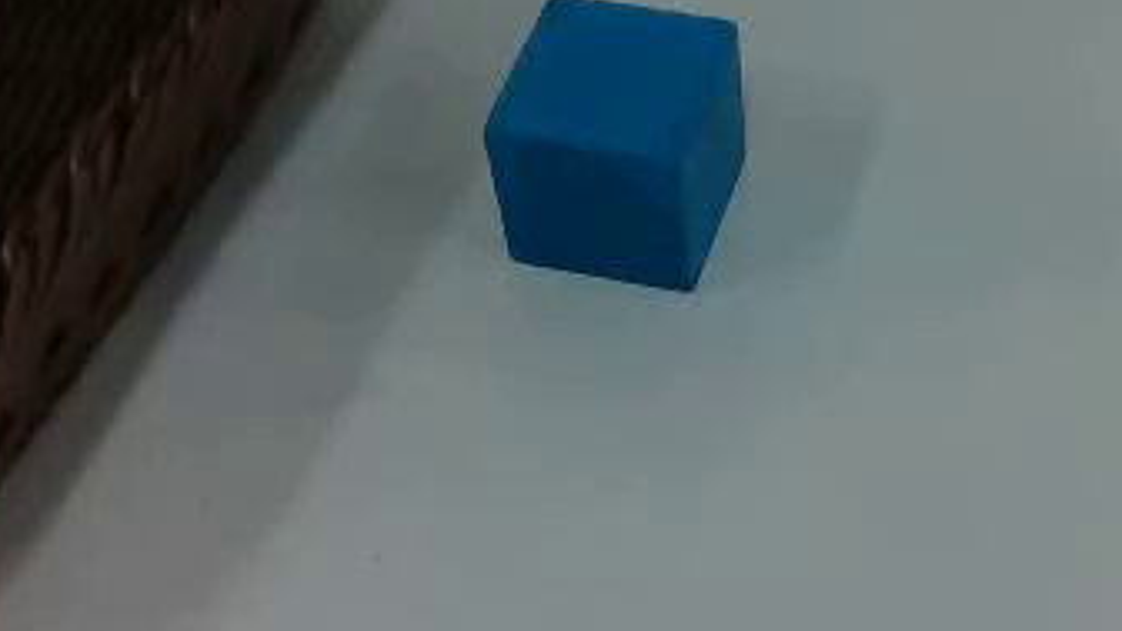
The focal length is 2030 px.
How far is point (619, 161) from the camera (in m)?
0.479
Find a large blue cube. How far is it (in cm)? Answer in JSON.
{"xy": [619, 141], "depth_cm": 47.7}
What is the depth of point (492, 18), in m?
0.576
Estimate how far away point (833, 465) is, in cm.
47.4
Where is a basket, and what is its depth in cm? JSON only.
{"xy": [131, 171], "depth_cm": 45.1}
